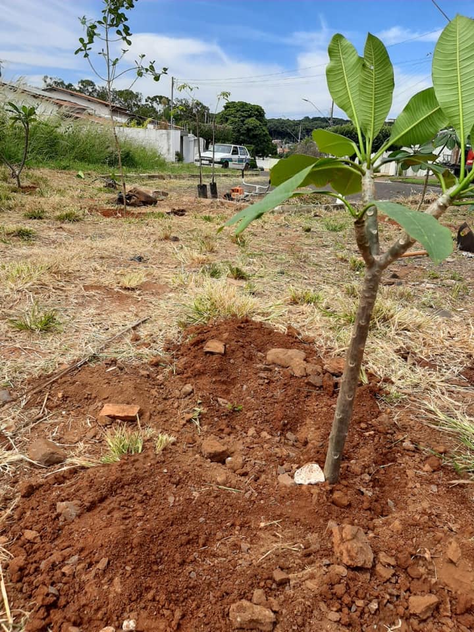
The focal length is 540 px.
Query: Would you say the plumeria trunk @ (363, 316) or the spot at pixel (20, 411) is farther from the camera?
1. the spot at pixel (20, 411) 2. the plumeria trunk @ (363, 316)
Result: 1. the spot at pixel (20, 411)
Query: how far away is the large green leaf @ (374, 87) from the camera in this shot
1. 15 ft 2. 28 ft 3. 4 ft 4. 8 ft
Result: 3. 4 ft
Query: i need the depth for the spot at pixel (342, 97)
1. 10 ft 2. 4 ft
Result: 2. 4 ft
